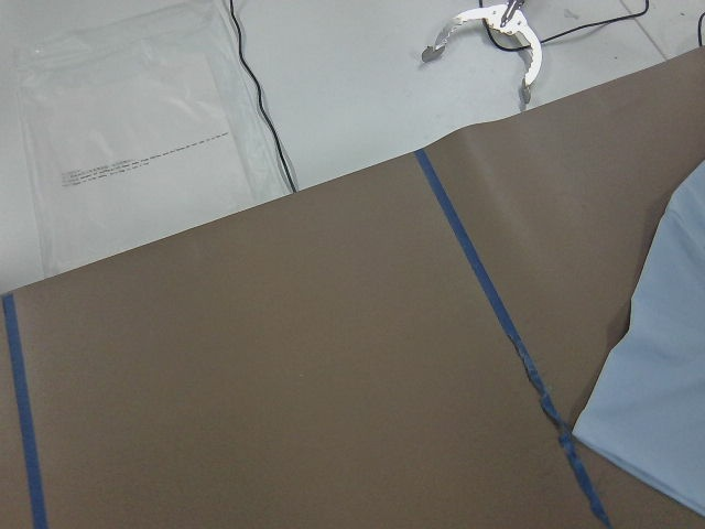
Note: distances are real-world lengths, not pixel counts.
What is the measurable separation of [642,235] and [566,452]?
21.5 cm

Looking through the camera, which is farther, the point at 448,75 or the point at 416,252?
the point at 448,75

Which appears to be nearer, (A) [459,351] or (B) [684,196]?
(A) [459,351]

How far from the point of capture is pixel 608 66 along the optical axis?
0.679m

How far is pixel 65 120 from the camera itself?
642mm

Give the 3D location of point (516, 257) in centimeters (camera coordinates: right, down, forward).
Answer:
(14.9, -0.9, 46.9)

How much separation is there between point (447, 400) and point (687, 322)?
22.6 cm

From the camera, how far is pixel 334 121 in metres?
0.643

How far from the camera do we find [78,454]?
408 mm

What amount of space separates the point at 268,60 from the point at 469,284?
421 millimetres

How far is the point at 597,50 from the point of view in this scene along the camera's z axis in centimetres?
68.9

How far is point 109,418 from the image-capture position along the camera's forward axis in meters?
0.418

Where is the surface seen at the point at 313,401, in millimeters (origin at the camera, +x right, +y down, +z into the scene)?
(-33, 111, 424)

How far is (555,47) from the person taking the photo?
69.1 centimetres

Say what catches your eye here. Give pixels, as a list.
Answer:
- clear plastic bag [131, 142]

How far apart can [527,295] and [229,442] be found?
0.927ft

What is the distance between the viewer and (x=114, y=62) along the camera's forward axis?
674mm

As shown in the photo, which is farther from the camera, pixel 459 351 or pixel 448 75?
pixel 448 75
